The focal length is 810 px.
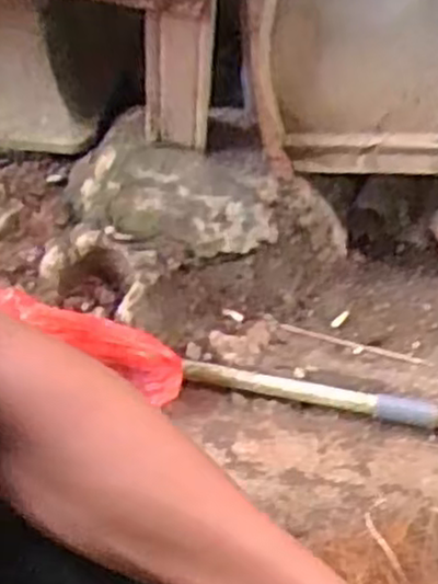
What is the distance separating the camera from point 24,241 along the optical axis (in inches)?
41.36

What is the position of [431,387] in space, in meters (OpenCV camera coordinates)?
(0.257, 0.117, 0.977)

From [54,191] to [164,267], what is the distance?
0.677 feet

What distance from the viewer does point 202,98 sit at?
104.7 centimetres

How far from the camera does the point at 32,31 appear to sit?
110.5 centimetres

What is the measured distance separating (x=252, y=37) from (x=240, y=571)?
0.830 meters

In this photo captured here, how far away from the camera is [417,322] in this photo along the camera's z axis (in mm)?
1057

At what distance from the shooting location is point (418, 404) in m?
0.933

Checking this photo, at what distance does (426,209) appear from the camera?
116.2 centimetres

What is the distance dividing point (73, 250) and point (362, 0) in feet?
1.446

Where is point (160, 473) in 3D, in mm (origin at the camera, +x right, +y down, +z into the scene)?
(-24, 74, 321)

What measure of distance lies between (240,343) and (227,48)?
0.493 metres

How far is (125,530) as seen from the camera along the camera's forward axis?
0.315 m

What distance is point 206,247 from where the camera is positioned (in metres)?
1.028

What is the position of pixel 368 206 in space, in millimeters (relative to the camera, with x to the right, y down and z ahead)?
(211, -116, 1177)

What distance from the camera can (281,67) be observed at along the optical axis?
106.8 centimetres
